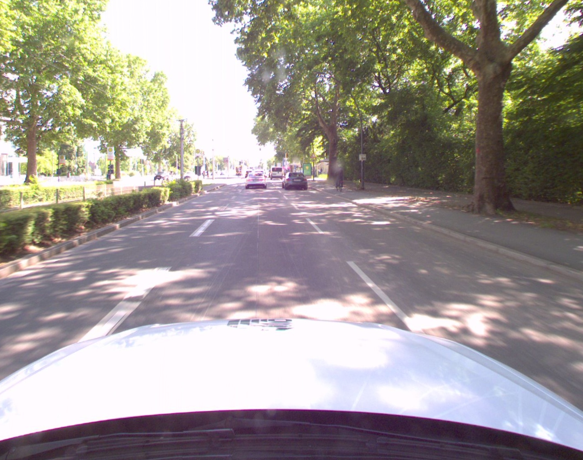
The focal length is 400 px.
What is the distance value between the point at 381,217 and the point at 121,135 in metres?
50.7

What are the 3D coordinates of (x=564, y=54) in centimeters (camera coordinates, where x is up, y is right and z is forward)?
(504, 780, 1162)

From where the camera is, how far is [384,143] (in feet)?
103

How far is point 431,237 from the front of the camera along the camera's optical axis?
9.88 m

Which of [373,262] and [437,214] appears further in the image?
[437,214]

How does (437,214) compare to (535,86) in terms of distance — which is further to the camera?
(535,86)

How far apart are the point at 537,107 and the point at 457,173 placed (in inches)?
314

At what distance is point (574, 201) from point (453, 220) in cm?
732

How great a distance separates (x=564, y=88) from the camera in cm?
1199

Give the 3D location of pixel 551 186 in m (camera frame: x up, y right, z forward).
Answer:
(1.64, 9.20, 15.15)

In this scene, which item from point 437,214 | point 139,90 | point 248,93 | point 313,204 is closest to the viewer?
point 437,214

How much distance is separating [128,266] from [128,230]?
4.71 metres

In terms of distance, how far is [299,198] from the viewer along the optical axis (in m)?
23.4

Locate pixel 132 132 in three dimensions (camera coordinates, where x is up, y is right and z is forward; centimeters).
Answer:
(1359, -2291, 5351)

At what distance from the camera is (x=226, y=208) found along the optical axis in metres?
16.5

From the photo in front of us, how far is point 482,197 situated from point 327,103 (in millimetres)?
29180

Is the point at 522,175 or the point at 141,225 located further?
the point at 522,175

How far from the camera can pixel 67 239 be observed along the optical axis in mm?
9010

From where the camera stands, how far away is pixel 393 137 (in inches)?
1116

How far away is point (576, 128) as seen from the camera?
1391 centimetres

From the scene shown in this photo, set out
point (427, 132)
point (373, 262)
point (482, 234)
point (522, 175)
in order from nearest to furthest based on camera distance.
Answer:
1. point (373, 262)
2. point (482, 234)
3. point (522, 175)
4. point (427, 132)

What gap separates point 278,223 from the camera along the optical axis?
11560 mm

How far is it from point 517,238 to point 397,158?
2147cm
